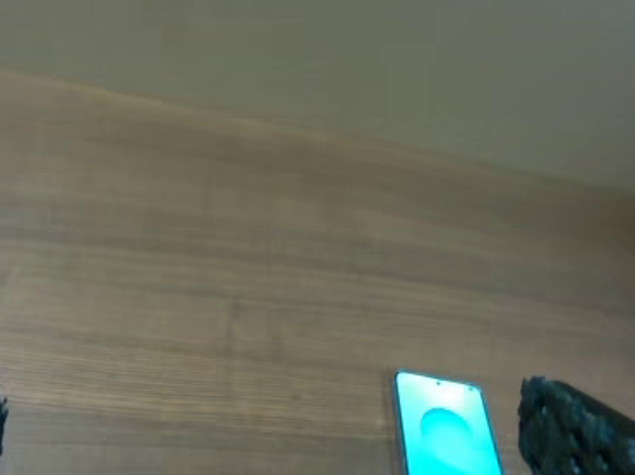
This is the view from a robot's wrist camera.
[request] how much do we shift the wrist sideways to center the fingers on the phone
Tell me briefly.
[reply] Estimate: 0.119 m right.
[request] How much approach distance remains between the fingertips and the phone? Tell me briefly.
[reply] 0.194 m forward.
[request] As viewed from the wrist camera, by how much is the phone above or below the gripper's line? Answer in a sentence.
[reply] Go 0.236 m down.
